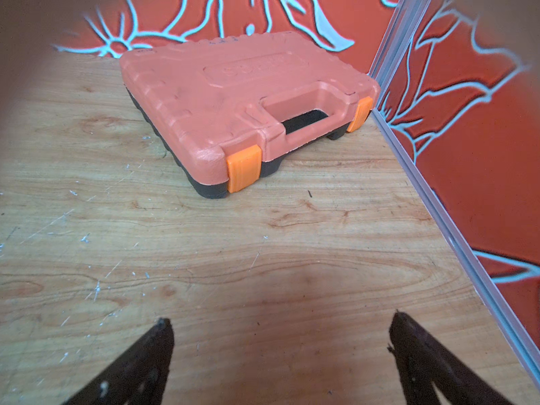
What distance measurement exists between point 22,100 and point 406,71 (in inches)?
21.88

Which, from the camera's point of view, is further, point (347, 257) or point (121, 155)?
point (121, 155)

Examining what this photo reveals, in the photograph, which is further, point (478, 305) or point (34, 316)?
point (478, 305)

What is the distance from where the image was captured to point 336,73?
0.959 feet

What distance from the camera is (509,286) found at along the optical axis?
0.245 metres

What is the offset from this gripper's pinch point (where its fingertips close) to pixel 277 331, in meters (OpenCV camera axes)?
(0.000, 0.037, 0.068)

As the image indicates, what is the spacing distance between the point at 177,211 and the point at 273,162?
0.101 m

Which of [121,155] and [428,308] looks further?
[121,155]

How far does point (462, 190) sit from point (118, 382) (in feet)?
1.269

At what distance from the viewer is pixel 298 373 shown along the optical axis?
0.497ft

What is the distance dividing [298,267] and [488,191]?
26.0cm

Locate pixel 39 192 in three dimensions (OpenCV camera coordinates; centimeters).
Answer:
(-19.9, -0.8, 20.7)

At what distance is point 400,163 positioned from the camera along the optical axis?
0.298 metres

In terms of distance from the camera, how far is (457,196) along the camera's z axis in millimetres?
303

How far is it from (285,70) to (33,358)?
0.317 m

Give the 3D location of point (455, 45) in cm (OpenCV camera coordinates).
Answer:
(26.1, -20.5, 29.9)

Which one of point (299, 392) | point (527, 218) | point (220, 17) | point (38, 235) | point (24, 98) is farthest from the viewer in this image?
point (220, 17)

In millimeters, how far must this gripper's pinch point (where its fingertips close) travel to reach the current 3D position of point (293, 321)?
81

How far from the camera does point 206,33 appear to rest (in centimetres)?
38.8

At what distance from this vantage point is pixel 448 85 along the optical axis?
0.312 m

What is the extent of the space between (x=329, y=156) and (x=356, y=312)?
6.87 inches

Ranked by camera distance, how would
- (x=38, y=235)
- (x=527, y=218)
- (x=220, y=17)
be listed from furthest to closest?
1. (x=220, y=17)
2. (x=527, y=218)
3. (x=38, y=235)

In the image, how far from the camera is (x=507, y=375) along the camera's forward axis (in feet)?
0.534

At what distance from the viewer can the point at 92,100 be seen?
29.1 cm

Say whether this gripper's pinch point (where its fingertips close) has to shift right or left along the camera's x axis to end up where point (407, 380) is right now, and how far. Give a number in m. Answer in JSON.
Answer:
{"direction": "right", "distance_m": 0.045}

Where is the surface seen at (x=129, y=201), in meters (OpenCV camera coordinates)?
(-0.126, -0.001, 0.213)

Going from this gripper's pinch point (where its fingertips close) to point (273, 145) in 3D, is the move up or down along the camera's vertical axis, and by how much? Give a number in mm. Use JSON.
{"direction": "up", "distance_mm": 99}
